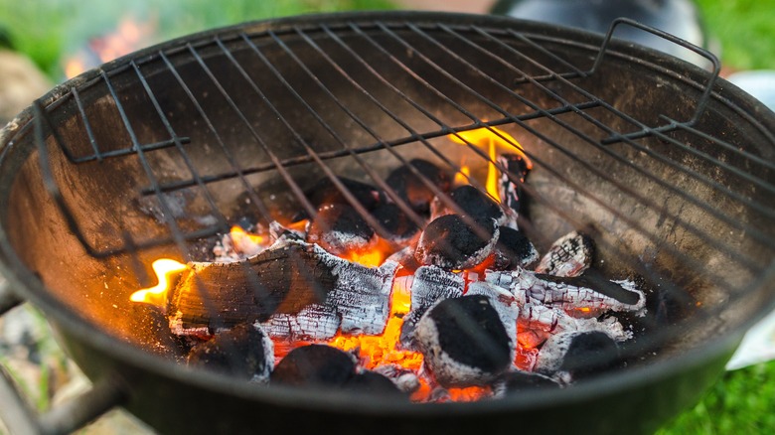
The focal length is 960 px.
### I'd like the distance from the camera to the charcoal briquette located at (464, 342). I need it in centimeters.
64.7 centimeters

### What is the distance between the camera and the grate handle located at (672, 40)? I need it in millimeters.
714 millimeters

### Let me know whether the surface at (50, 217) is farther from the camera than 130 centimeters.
No

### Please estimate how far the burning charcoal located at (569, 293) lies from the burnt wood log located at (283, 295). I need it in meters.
0.222 meters

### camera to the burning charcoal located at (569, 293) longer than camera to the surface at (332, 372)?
Yes

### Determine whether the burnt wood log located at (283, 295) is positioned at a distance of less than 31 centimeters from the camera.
No

